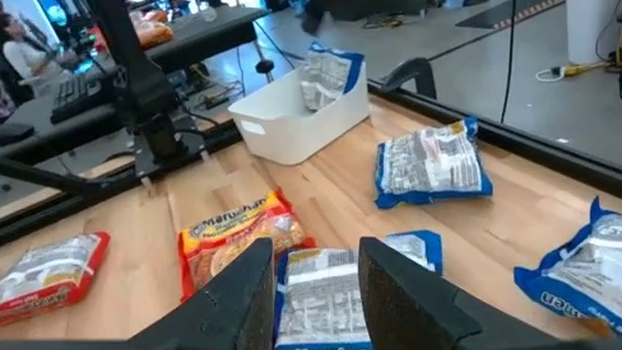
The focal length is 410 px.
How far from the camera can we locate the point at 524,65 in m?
2.762

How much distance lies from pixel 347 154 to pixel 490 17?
379.2cm

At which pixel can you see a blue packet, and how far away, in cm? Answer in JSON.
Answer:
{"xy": [323, 301], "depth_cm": 32.3}

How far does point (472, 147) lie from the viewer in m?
0.458

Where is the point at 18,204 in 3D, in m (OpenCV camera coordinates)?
(-0.564, 0.056, 0.747)

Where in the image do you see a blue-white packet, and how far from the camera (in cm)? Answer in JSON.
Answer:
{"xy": [329, 78], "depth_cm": 63.8}

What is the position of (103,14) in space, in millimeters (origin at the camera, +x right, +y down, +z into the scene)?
(-284, -220, 545)

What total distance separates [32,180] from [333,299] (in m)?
0.546

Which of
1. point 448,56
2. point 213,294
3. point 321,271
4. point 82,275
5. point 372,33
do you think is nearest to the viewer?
point 213,294

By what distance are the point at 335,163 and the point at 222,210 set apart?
6.53 inches

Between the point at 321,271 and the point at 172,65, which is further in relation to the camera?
the point at 172,65

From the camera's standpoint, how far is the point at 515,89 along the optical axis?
8.228ft

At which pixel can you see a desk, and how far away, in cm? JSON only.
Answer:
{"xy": [159, 50], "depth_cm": 94.3}

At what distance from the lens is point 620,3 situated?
7.325ft

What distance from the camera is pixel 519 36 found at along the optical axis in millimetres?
3211

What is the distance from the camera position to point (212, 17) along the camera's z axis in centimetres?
109.2

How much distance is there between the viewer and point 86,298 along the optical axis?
0.455 m

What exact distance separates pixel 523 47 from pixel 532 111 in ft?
3.284

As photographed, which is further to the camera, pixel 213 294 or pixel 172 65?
pixel 172 65

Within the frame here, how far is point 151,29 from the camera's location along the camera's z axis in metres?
0.951
